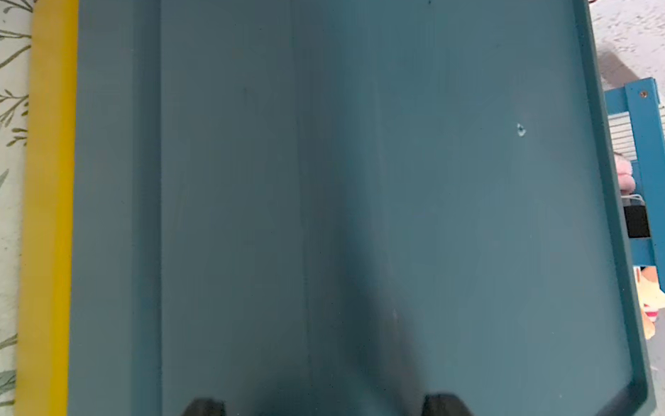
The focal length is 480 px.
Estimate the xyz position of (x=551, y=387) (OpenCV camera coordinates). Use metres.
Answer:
(0.068, 0.051, 0.155)

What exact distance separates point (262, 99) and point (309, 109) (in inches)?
0.59

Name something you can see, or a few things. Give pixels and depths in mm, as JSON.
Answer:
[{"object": "yellow strip", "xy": [47, 210], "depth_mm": 209}]

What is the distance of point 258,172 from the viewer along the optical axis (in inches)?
4.10

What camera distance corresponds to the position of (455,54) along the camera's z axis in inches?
5.29

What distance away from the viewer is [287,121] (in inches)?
3.84

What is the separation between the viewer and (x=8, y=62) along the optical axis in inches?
9.54

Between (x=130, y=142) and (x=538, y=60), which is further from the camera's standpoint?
(x=538, y=60)

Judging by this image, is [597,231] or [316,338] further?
[597,231]

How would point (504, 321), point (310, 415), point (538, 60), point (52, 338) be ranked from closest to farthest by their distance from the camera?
point (310, 415), point (504, 321), point (538, 60), point (52, 338)

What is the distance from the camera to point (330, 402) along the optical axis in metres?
0.090

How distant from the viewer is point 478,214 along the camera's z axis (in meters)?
0.134

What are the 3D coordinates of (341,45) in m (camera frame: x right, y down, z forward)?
(0.002, -0.032, 0.096)

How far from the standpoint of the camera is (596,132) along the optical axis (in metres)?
0.209

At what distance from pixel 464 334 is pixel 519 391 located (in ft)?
0.108

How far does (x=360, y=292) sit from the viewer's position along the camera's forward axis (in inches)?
3.61

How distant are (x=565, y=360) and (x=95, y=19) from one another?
0.206m

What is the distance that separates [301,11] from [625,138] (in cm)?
46.5
